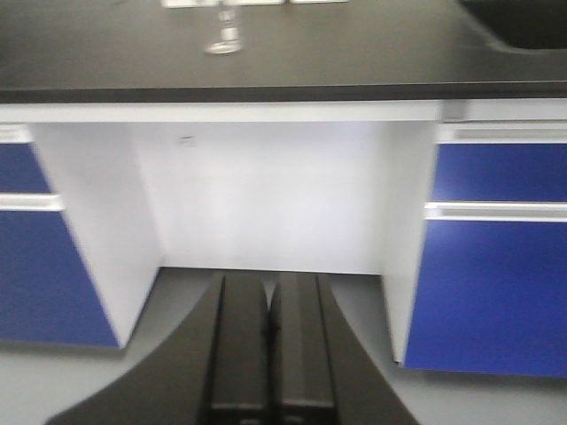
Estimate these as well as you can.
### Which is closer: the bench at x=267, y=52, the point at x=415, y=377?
The bench at x=267, y=52

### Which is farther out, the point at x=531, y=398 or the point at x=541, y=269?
The point at x=531, y=398

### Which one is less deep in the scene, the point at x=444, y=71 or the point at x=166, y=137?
The point at x=444, y=71

